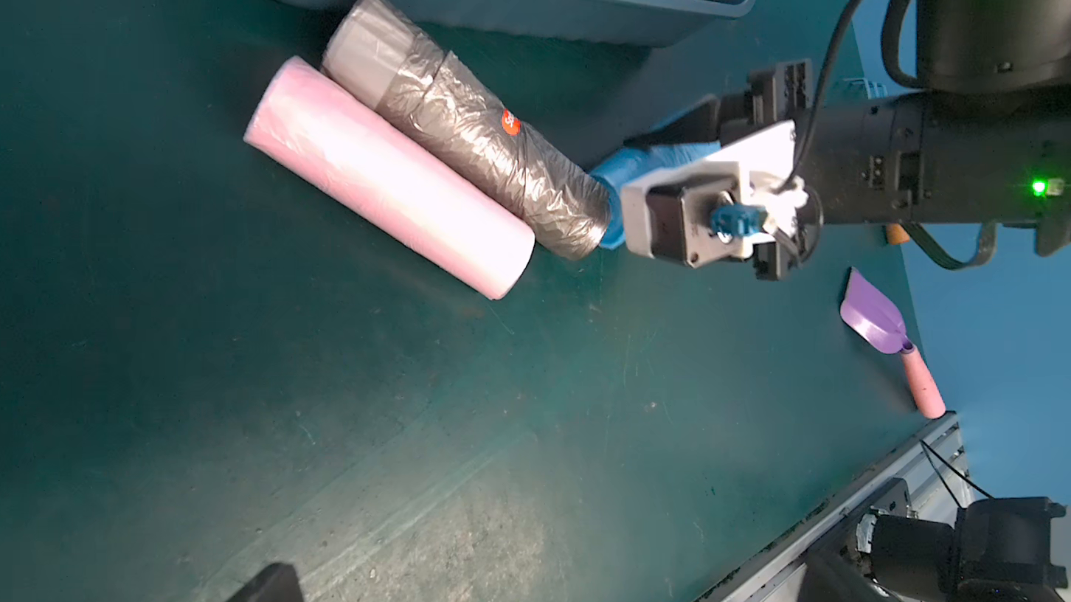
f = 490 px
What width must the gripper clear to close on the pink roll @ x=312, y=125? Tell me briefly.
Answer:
The physical width of the pink roll @ x=312, y=125 comes out to 3.7 cm.
